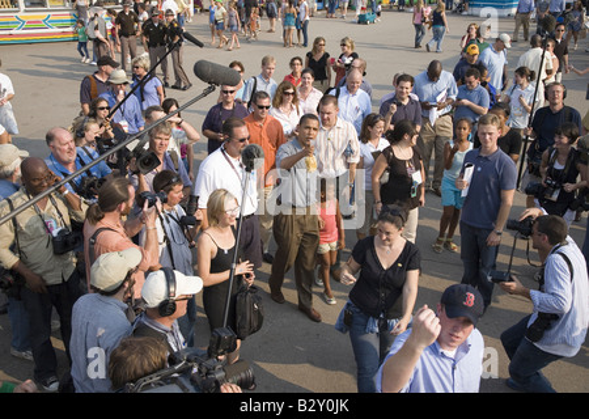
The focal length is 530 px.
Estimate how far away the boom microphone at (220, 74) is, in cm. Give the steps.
Edge pixels: (193, 67), (239, 81)
Actual size across the view ≈ 29.6 cm
Apparent size = sqrt((239 - 193)^2 + (81 - 67)^2) = 48 px
Depth = focal length * actual size / apparent size = 530 * 29.6 / 48 = 326.8 cm
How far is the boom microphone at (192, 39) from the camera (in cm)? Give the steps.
Edge pixels: (182, 32), (202, 47)
Actual size across the view ≈ 17.6 cm
Apparent size = sqrt((202 - 182)^2 + (47 - 32)^2) = 25 px
Depth = focal length * actual size / apparent size = 530 * 17.6 / 25 = 373.1 cm
